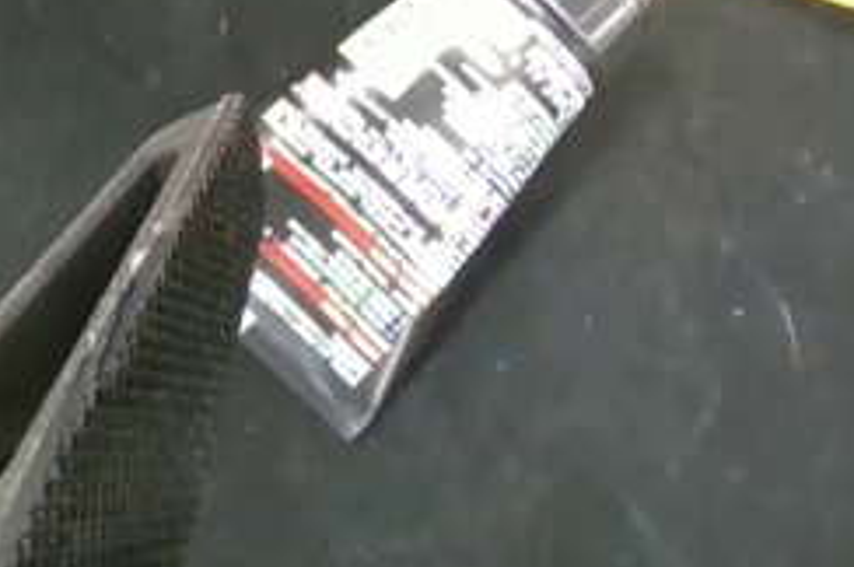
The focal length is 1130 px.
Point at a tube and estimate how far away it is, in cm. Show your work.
Location: (425, 162)
Opposite edges: (323, 71), (517, 202)
Apparent size = sqrt((517 - 323)**2 + (202 - 71)**2) = 234 px
Real size ~ 5.4 cm
Distance = focal length * real size / apparent size = 1130 * 5.4 / 234 = 26.1 cm
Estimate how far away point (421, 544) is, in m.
0.256
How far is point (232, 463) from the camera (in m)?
0.250
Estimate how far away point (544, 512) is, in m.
0.266
